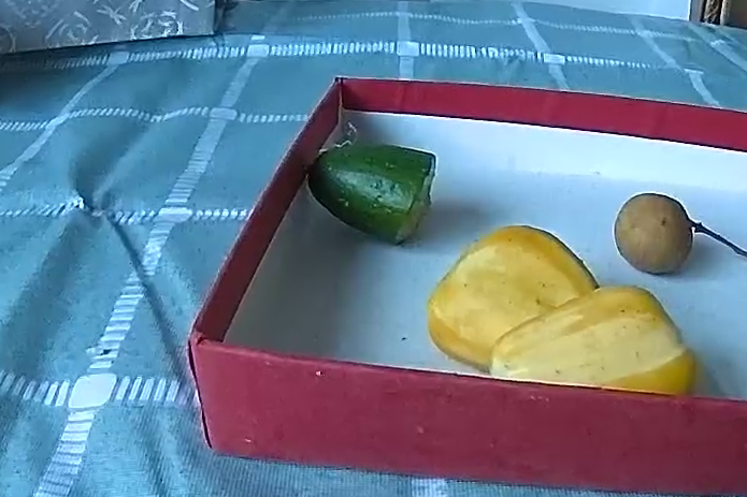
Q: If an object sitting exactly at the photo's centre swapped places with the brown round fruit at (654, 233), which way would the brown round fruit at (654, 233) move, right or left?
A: Left
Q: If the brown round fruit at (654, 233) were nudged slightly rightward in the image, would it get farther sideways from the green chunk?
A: Yes
